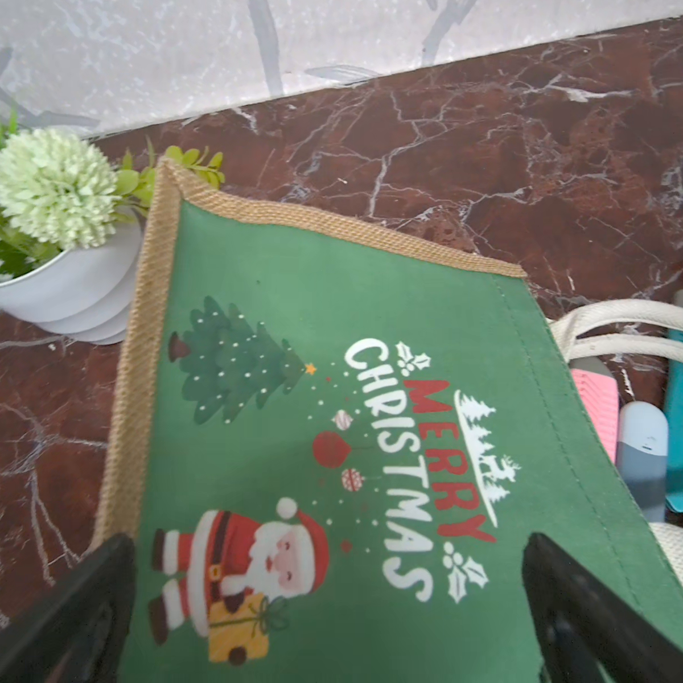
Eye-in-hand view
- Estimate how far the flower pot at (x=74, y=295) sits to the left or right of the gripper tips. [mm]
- 181 millimetres to the left.
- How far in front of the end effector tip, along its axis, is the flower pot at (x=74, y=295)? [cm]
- 19.1 centimetres.
